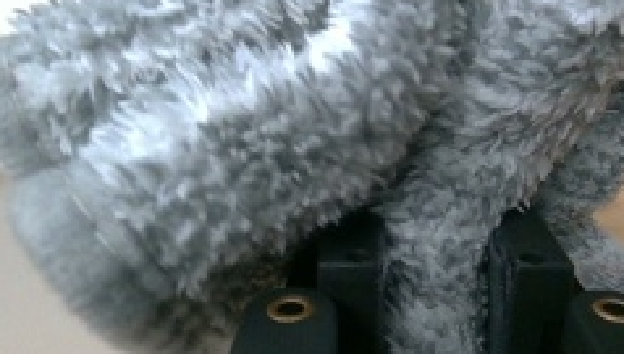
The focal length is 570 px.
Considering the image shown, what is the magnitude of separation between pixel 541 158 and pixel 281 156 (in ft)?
0.136

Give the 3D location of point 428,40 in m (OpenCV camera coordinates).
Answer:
(0.016, -0.018, 0.077)

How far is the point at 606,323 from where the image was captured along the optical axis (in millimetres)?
64

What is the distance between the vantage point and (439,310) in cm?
8.2

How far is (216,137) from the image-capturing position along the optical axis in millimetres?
75

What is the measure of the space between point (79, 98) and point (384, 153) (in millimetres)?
41

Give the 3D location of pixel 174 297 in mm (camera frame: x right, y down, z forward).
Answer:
(-19, 17, 80)

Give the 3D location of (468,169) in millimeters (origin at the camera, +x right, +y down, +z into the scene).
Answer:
(24, -1, 84)

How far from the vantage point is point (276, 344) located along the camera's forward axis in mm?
65

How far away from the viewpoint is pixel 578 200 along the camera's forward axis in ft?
0.337

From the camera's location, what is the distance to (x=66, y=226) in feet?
0.255

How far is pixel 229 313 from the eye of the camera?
86 mm

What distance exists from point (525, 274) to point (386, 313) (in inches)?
0.83

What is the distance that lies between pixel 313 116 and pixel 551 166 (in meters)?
0.043

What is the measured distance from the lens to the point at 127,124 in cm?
7.7

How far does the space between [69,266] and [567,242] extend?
8.4 cm

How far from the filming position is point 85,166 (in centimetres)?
7.7
